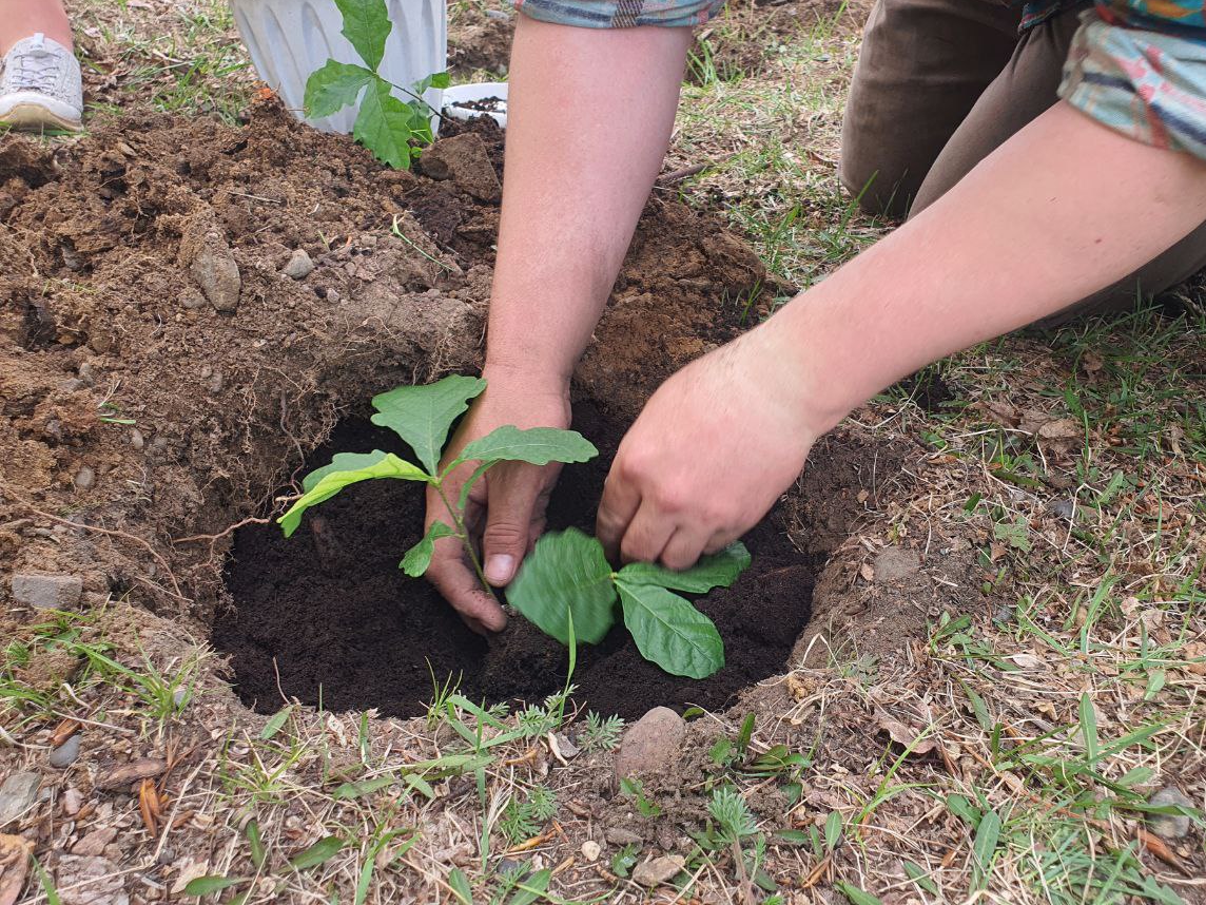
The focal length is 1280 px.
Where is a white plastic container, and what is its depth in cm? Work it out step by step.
Position in the image: (314, 22)
Edges: (236, 17), (444, 19)
Span in the image = sqrt((444 - 236)^2 + (19 - 17)^2) = 208 px
Real span ≈ 20.6 cm
Depth = focal length * real span / span in the image = 1280 * 20.6 / 208 = 126.8 cm
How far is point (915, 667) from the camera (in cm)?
89.0
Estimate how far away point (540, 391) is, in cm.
99.9
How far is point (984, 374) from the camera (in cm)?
111.6
